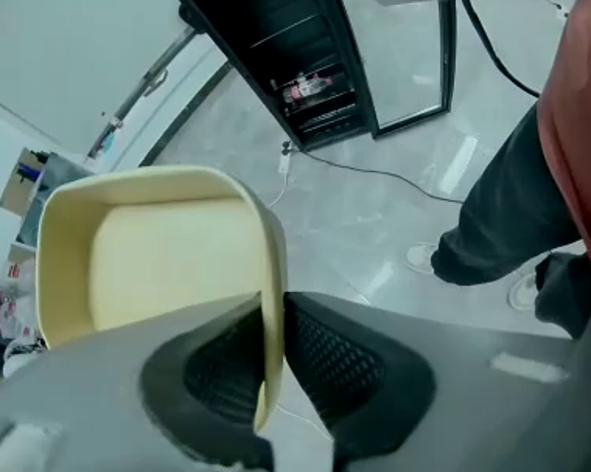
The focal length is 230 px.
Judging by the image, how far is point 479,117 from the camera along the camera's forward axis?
0.817 metres

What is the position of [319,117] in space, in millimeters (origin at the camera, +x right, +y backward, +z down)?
(128, -1050, -578)

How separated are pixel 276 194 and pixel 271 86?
541mm

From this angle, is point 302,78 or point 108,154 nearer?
point 302,78

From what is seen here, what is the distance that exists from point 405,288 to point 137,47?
243.2cm

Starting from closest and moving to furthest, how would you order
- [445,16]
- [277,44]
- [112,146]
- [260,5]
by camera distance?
[445,16], [260,5], [277,44], [112,146]

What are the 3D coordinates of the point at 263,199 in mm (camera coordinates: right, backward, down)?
(-167, -1218, -190)

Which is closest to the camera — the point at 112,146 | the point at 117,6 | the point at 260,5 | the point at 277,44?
the point at 260,5

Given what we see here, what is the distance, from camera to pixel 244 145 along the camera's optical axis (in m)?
1.381

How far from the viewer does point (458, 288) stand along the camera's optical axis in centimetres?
77.5

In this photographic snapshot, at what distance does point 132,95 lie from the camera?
1.496 meters

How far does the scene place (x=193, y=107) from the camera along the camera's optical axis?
1776 mm

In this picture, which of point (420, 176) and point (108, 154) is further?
point (108, 154)

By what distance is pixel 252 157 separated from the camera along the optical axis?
1323 millimetres

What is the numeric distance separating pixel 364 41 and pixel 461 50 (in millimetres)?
832

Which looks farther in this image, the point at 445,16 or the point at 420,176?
the point at 420,176

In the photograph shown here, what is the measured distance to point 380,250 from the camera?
0.925m

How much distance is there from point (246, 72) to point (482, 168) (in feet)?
3.262

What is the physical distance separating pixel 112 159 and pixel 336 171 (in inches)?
74.24

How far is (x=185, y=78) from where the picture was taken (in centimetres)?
155.9

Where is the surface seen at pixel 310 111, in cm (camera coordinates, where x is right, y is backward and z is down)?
(8.0, -101.1, -59.2)

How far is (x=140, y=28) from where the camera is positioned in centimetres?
116.6

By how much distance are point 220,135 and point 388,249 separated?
1.334 metres
